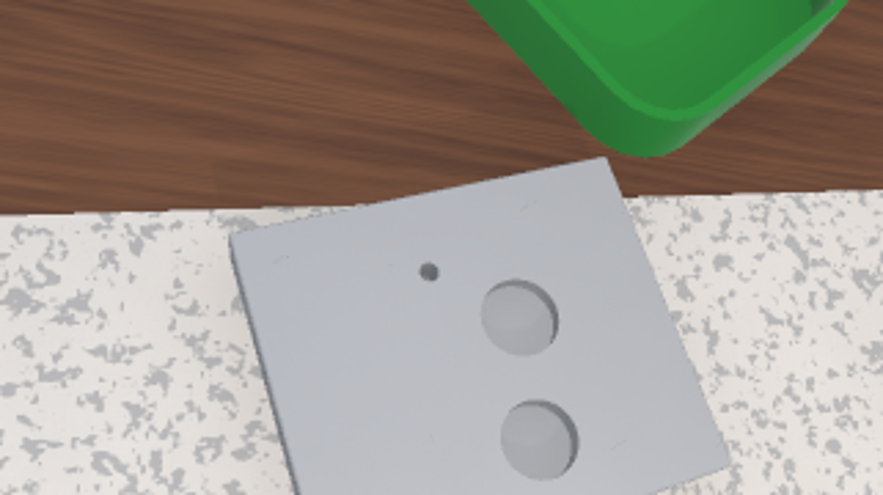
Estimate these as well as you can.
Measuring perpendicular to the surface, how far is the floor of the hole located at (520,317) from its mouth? 0.005 m
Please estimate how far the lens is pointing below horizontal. 64 deg
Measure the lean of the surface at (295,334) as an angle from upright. 90 deg
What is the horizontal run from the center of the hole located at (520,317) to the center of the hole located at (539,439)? 0.032 m
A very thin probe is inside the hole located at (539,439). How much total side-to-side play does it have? 0.020 m
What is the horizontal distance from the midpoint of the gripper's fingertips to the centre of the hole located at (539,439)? 0.060 m
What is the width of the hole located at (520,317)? 0.021 m
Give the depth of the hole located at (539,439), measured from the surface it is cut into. 0.006 m
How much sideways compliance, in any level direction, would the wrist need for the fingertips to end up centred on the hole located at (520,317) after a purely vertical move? 0.083 m
